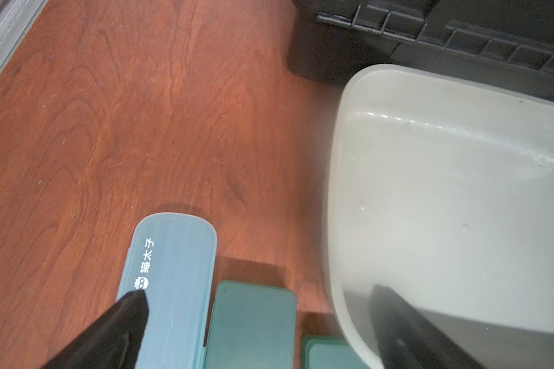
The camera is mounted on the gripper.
The left/right gap between the gripper fingers and the light blue case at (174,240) measures 3 inches left.
Seen from the camera, the light blue case lies at a depth of 8 inches.
